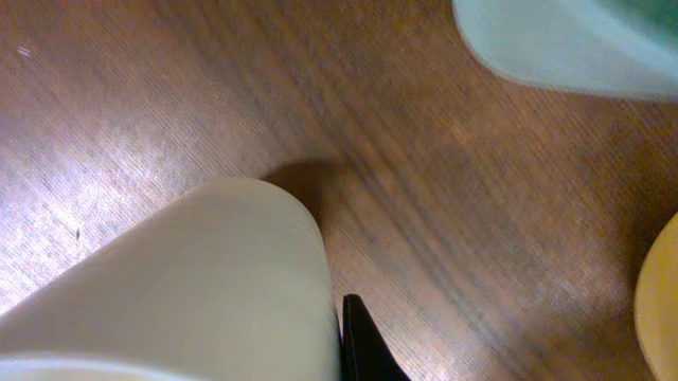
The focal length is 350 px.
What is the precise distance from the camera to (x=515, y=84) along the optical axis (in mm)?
109

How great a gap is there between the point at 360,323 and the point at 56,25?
0.166 metres

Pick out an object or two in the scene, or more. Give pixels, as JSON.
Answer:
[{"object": "cream cup", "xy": [181, 286]}, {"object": "pale green cup", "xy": [561, 43]}]

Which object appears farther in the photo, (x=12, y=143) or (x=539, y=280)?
(x=12, y=143)

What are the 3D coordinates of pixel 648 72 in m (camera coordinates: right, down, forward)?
(0.092, -0.035, 0.101)

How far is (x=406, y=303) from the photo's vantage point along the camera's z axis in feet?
0.430

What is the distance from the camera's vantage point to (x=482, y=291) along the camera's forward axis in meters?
0.124

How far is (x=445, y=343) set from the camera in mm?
131

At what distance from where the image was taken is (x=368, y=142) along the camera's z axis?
0.401 ft

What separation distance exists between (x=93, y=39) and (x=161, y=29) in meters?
0.031

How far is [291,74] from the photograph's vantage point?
0.403 ft

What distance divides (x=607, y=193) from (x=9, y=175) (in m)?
0.245

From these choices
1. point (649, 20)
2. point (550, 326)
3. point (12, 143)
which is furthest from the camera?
point (12, 143)

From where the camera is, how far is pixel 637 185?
4.25 inches

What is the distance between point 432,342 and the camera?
0.433 ft

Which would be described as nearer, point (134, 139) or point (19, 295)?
point (134, 139)

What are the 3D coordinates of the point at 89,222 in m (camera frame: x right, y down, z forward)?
(-0.113, 0.014, 0.154)

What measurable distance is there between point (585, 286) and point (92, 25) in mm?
208
